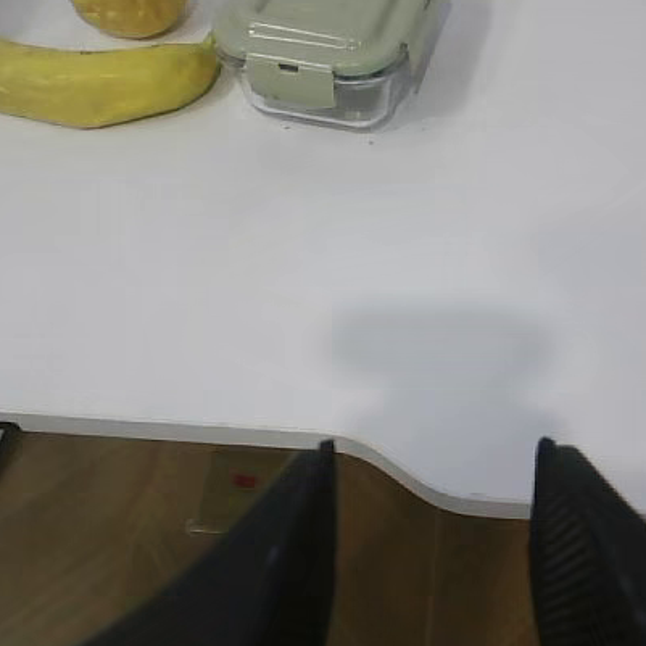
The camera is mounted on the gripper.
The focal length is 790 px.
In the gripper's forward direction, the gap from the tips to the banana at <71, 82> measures 343 millimetres.
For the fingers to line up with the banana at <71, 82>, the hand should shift 183 millimetres left.
